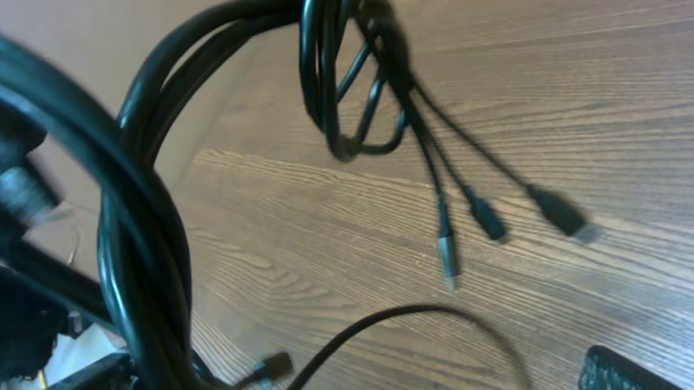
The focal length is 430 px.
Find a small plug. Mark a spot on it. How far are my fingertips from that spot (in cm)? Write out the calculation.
Where the fingertips would meet: at (377, 365), depth ≈ 9.5 cm
Small plug: at (559, 210), depth ≈ 40.5 cm
Forward = object depth − fingertip depth = 40.5 − 9.5 = 31.0 cm
Right of the fingertips ≈ 17.2 cm
Down from the fingertips ≈ -3.2 cm
Distance = √(forward² + right² + down²) = √(31.0² + 17.2² + (-3.2)²) = 35.6 cm
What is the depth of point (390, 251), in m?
0.504
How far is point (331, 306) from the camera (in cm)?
52.1
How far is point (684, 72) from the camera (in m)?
0.395
